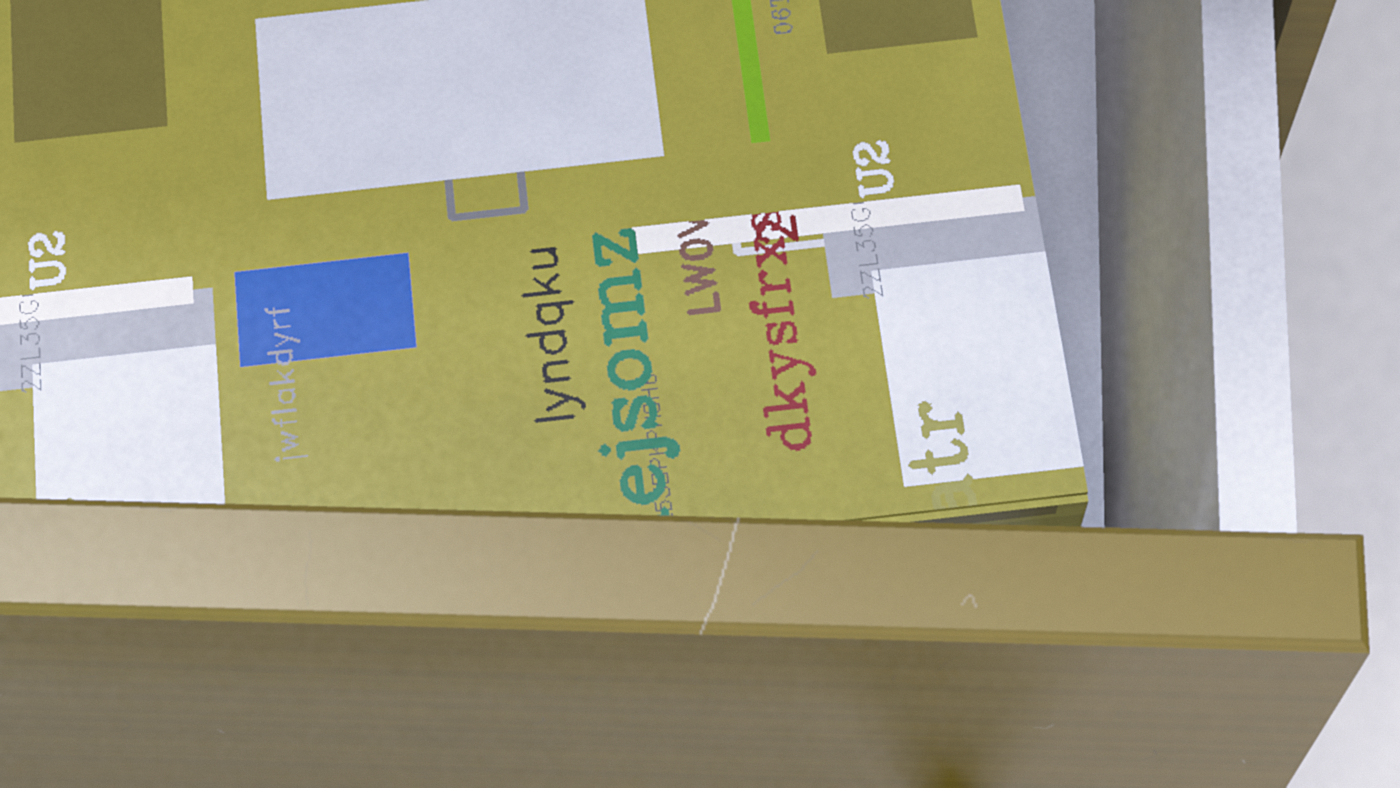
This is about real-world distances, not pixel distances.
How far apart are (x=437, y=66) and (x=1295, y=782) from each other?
160 millimetres

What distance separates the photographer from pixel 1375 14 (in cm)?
46.5

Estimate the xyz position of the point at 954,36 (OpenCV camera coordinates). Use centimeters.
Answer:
(3.7, -5.2, 43.4)

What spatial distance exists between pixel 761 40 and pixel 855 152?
0.90 inches

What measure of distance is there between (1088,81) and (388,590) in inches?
7.89

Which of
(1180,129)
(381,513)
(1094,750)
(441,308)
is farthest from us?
(441,308)

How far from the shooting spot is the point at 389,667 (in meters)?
0.297

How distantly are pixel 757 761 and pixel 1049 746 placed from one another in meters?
0.032

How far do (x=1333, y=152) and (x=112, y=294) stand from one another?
18.5 centimetres

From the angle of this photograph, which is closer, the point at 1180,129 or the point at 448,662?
the point at 448,662

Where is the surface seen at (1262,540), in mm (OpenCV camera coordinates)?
(54, 14, 286)

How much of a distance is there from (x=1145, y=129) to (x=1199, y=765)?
10.1 centimetres

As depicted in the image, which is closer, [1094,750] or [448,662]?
[448,662]

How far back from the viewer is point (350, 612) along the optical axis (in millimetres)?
284

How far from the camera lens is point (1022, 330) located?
1.365 feet

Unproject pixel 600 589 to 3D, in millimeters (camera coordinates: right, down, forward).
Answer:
(-10, 19, 285)

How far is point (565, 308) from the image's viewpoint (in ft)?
1.373

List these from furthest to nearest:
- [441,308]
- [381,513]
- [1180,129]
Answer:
[441,308] > [1180,129] > [381,513]

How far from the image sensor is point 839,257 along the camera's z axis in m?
0.421

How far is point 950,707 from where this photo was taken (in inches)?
11.93

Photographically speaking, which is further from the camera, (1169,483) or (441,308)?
(441,308)

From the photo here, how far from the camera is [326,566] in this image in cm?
28.6

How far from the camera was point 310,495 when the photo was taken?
408 mm
